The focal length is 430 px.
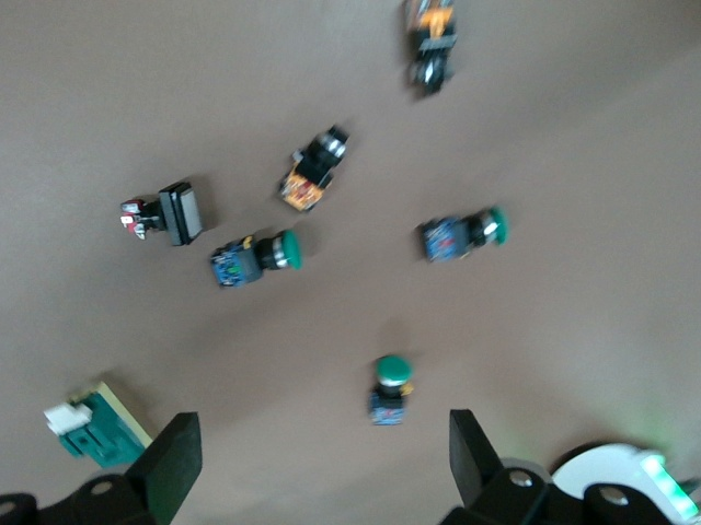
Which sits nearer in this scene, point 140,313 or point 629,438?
point 140,313

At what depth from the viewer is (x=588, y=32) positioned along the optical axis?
37.4 centimetres

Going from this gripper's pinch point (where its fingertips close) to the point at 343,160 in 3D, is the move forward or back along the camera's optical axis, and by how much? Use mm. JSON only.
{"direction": "forward", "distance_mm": 226}

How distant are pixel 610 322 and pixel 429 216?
27.5 centimetres

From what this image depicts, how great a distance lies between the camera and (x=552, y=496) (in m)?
0.102

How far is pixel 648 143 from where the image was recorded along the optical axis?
1.387 ft

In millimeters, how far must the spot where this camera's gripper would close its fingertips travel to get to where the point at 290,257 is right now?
236

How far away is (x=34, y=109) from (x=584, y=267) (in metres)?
0.549

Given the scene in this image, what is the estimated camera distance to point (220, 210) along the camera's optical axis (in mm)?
393

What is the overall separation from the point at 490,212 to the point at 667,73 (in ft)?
0.689

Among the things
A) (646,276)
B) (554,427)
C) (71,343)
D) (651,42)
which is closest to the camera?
(651,42)

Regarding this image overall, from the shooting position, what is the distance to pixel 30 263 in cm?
39.0

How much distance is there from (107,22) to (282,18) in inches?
5.28

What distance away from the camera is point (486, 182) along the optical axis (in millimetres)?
417

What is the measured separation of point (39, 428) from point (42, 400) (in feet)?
0.126

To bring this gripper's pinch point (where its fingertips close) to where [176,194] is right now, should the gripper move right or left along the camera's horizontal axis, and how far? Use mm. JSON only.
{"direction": "left", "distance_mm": 136}

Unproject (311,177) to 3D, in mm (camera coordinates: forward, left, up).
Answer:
(365, 36, 75)

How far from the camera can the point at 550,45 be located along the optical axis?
14.70 inches

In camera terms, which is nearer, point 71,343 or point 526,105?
point 526,105

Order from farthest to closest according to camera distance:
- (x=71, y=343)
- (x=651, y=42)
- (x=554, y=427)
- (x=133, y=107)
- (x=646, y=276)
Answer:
(x=554, y=427) > (x=646, y=276) > (x=71, y=343) > (x=651, y=42) > (x=133, y=107)

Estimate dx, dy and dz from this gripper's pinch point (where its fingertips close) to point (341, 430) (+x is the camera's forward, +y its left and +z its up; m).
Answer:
(0.354, 0.004, -0.144)

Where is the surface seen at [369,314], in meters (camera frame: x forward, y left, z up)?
(0.458, -0.018, -0.054)

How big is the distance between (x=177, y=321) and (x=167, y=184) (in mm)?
141

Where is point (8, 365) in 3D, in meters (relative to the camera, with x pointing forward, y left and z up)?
(0.427, 0.350, -0.103)

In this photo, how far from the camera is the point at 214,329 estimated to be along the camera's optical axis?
0.441 meters

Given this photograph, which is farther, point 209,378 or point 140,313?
point 209,378

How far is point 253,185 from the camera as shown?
15.28 inches
